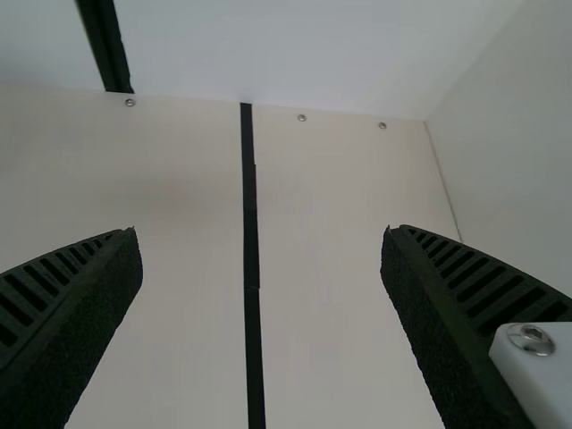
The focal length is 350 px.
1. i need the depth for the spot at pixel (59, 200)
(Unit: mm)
Approx. 418 mm.
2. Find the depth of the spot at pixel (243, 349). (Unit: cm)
Approx. 38.8 cm.
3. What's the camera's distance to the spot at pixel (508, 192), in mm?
Approx. 449 mm.
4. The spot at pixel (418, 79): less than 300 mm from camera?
No.
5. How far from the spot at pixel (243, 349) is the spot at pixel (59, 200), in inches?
Approx. 11.1 in.
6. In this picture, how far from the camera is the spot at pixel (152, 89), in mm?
Approx. 512 mm.
